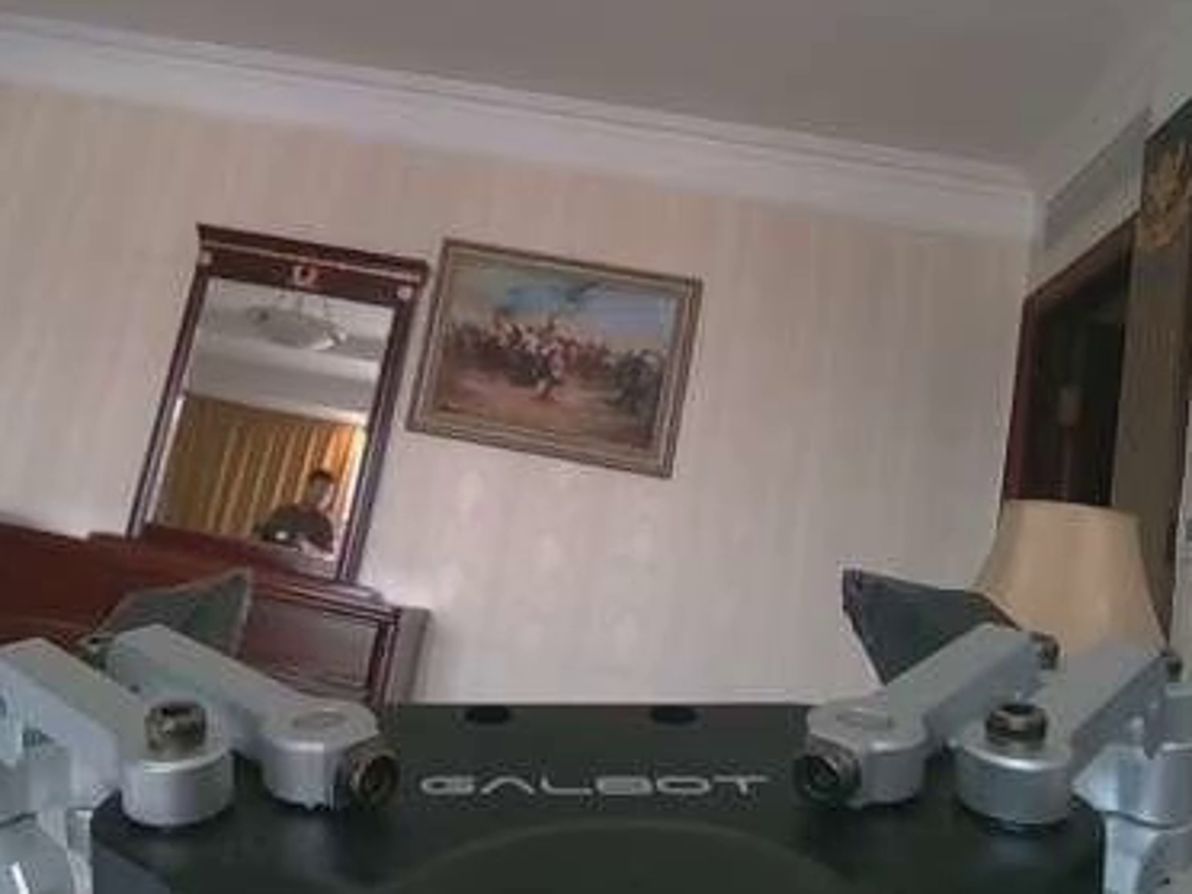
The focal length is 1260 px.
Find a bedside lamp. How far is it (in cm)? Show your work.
Location: (1062, 571)
Endpoints: (982, 576), (1142, 576)
Size in the image = 1142 - 982 = 160 px
Physical size ~ 26.2 cm
Distance from the camera = focal length * physical size / size in the image = 1260 * 26.2 / 160 = 206.3 cm
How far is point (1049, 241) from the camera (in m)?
3.460
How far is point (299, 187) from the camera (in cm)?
387.6
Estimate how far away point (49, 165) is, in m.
3.969
